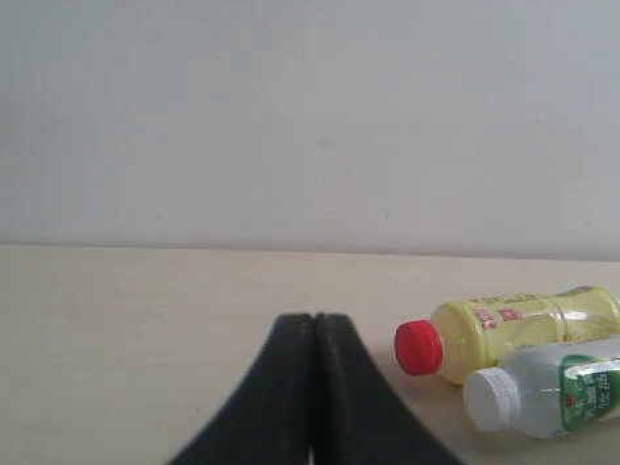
Q: Could you figure out which of the red cap at (420, 348) and the spot at pixel (408, 140) is farther away?
A: the spot at pixel (408, 140)
Q: Say whether the green label at (585, 382) is located less than 30 cm from the camera that shot this. Write 1 for yes and 0 for no.
A: 0
Q: I want to know how far the spot at pixel (369, 335) is from the camera.
A: about 57.9 cm
